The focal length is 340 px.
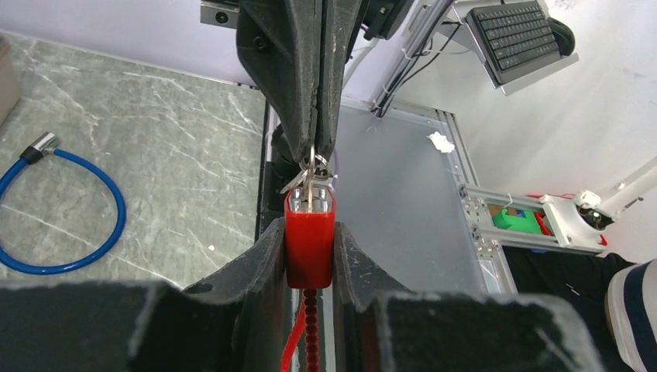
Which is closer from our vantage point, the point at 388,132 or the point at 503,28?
the point at 503,28

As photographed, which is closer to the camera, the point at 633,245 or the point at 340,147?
the point at 340,147

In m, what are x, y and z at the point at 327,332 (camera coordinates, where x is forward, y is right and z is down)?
(0.567, -0.001, 0.245)

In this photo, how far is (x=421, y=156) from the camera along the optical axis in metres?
0.900

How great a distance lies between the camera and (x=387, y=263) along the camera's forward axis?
68.2cm

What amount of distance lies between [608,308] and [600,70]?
27.02 inches

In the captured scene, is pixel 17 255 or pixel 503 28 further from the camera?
pixel 503 28

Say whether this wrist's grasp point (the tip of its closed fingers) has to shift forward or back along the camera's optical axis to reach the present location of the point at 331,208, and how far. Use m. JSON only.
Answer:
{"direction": "back", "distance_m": 0.023}

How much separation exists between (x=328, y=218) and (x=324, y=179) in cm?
1.5

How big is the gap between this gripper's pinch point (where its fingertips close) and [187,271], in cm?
47.2

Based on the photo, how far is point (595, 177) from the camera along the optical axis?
4.635 feet

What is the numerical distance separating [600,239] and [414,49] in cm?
73.2

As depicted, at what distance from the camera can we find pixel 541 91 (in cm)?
106.7

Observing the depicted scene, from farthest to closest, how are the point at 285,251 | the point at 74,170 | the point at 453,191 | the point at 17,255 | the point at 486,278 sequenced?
the point at 453,191
the point at 486,278
the point at 74,170
the point at 17,255
the point at 285,251

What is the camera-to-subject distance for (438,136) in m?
0.959

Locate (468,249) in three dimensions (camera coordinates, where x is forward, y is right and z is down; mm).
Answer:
(776, 328, 144)

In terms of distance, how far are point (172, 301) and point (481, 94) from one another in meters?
1.201

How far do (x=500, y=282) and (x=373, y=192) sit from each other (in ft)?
1.164

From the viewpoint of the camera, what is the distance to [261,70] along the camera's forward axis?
0.502 ft

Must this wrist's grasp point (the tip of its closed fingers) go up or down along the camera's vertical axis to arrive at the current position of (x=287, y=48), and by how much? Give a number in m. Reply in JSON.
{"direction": "up", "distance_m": 0.073}

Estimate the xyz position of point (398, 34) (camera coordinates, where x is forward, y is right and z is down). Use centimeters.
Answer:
(79.2, 16.9, -36.5)

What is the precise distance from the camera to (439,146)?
94.1 centimetres

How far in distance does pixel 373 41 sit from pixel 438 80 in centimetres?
59.3

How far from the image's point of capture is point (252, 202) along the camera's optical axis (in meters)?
0.656

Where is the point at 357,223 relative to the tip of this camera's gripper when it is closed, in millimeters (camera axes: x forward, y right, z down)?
(562, 69, 58)

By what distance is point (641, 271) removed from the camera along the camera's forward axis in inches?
33.15

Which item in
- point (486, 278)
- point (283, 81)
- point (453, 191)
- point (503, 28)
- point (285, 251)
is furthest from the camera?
point (453, 191)
